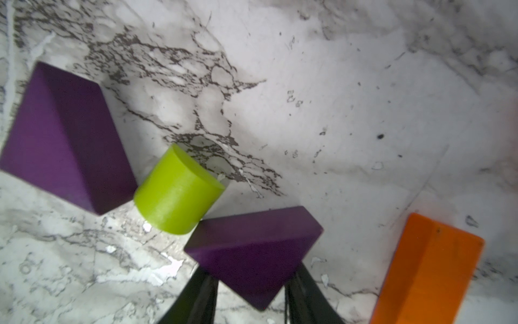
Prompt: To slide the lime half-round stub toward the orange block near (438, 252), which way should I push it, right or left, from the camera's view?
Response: right

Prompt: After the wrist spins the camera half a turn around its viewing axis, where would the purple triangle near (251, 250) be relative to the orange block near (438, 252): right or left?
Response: right

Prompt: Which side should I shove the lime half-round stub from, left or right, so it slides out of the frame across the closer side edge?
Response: right

